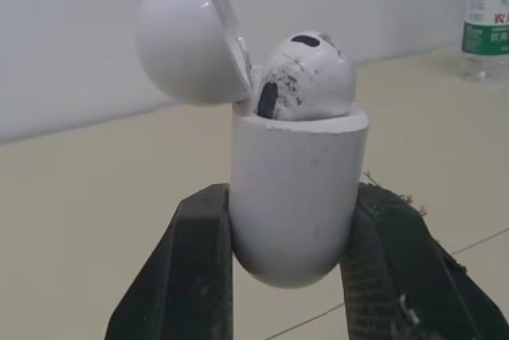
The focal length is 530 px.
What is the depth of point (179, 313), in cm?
6.3
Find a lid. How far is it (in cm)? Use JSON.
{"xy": [192, 51], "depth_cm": 7.1}
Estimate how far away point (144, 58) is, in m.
0.076
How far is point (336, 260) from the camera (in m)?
0.084
